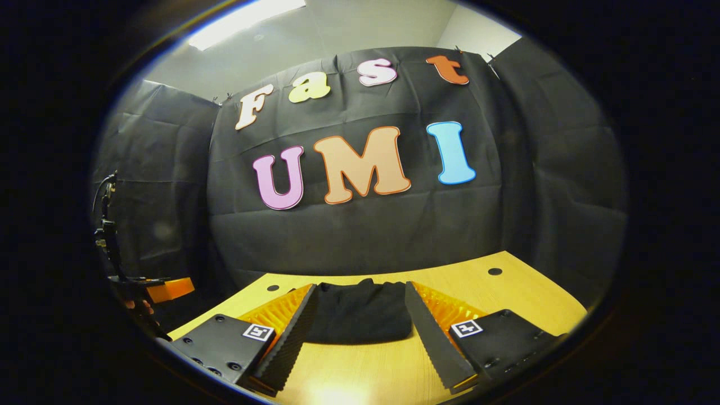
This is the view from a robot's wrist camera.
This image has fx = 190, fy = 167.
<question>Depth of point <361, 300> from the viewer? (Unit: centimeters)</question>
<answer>Approximately 51 cm.</answer>
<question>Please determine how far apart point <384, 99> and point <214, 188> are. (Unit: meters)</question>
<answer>roughly 1.06 m</answer>
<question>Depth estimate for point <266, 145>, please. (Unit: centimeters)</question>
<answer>77 cm from the camera.</answer>
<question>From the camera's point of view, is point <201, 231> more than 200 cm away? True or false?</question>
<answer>false</answer>
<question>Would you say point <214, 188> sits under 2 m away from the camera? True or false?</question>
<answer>true</answer>
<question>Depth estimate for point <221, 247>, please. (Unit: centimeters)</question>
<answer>Estimated at 87 cm.</answer>
